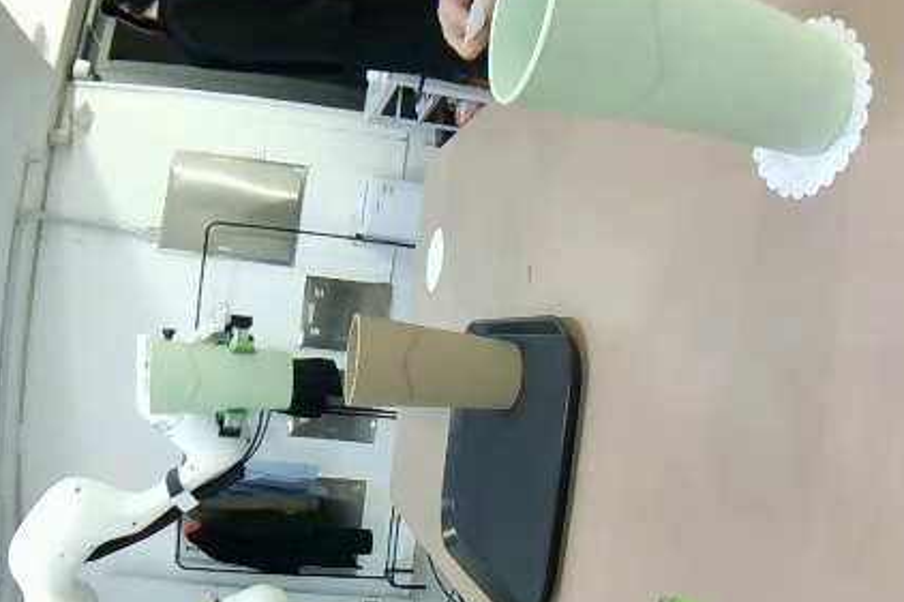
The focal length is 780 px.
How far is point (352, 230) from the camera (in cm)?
455.4
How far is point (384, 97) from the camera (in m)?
3.439
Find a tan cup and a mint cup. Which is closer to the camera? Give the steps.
Tan cup: pixel (403, 365), depth ~ 68.9 cm
Mint cup: pixel (607, 31), depth ~ 27.0 cm
Compare the depths: 27.0 < 68.9
Closer: mint cup
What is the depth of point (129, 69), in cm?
426.6
